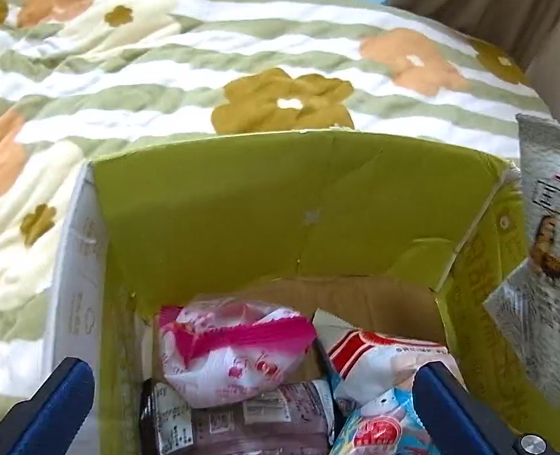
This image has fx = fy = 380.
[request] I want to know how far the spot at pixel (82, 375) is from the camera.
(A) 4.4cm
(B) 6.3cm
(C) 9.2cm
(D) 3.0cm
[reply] C
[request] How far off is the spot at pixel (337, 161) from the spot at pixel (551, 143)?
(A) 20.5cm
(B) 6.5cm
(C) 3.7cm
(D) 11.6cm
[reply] D
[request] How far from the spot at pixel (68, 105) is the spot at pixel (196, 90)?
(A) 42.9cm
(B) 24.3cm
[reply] B
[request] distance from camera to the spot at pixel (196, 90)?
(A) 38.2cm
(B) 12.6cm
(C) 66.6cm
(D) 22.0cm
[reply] C
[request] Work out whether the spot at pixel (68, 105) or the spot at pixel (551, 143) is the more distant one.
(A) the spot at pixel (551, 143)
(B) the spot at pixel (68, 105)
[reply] B
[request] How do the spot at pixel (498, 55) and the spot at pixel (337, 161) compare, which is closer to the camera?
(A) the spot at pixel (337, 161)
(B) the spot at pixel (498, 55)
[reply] A
